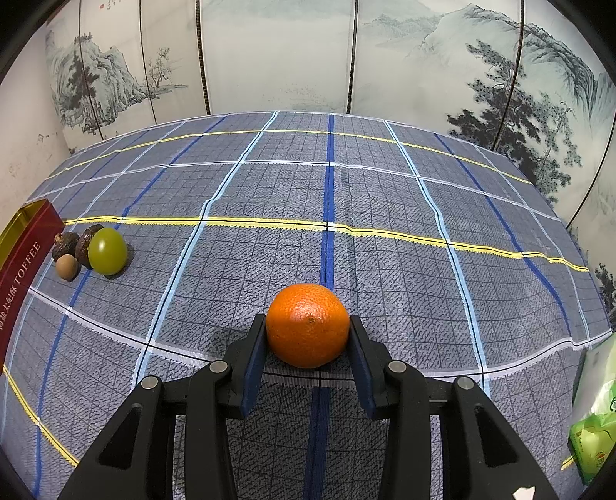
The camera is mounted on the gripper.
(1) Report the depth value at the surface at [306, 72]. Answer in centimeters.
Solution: ~56 centimeters
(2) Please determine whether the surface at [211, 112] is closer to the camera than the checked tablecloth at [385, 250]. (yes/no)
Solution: no
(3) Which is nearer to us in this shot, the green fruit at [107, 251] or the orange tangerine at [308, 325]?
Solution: the orange tangerine
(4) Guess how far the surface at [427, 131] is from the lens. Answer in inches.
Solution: ~15 inches
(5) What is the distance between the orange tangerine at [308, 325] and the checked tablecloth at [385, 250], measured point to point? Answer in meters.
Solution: ~0.09 meters
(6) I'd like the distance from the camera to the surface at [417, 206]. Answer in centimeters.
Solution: ~20 centimeters
